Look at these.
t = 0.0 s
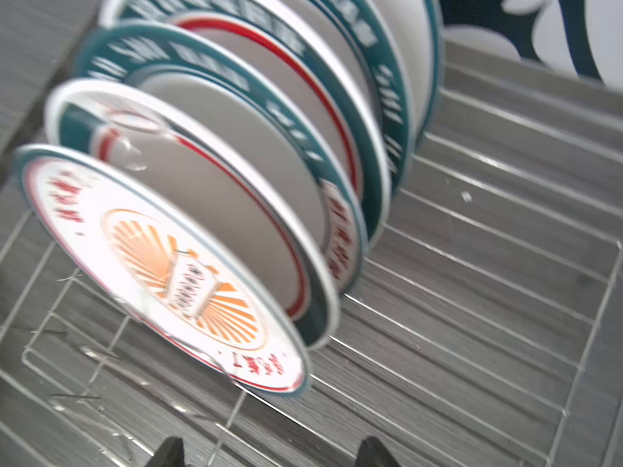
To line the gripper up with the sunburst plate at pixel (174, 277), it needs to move 4.9cm to the left.
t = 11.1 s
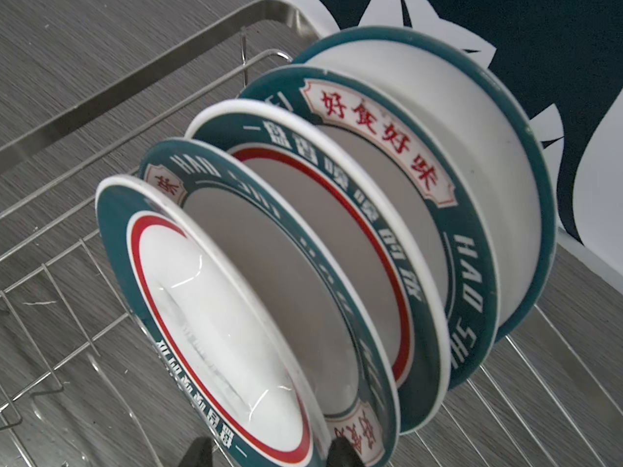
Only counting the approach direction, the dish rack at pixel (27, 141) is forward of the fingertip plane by 23.2cm.
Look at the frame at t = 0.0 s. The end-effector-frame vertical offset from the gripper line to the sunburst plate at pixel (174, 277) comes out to 0.6cm up.
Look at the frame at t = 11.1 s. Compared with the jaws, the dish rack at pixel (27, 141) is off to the left.
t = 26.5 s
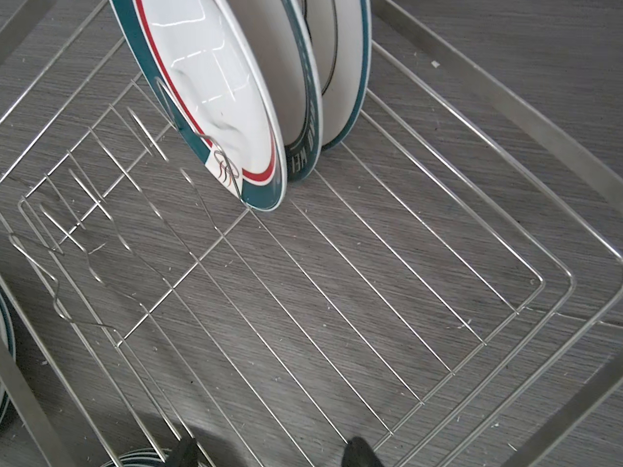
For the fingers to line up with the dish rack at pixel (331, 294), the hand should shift 5.3cm to the right.
